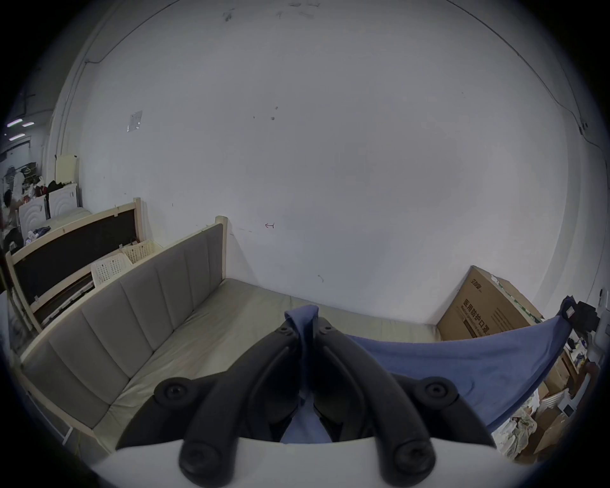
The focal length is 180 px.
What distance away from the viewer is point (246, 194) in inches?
34.95

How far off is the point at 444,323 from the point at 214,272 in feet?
4.902

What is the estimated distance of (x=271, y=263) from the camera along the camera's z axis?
39.62 inches

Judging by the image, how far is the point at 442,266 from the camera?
2.788 ft

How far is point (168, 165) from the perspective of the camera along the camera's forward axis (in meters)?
0.883

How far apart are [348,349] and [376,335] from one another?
0.969 m

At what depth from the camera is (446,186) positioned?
2.307ft

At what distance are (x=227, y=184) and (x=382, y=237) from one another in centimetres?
85.2

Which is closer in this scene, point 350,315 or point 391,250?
point 391,250

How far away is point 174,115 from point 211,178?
1.883 ft

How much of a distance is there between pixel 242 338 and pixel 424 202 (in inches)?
42.00

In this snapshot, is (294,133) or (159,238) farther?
(159,238)

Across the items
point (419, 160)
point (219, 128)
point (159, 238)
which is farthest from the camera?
point (159, 238)

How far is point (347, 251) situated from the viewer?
91.2 centimetres

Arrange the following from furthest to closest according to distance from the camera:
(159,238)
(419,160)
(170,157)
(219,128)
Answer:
(159,238)
(170,157)
(219,128)
(419,160)

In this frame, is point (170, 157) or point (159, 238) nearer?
point (170, 157)

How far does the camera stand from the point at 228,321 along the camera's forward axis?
757mm

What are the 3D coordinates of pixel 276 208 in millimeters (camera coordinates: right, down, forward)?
(-145, -184, 891)

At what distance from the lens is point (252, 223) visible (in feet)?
3.074

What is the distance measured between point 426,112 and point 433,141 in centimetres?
15.3

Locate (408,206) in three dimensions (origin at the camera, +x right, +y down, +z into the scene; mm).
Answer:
(506, -188, 781)

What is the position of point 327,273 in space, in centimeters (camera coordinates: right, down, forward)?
(12.4, 15.4, 97.2)

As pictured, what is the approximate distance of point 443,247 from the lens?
2.661ft
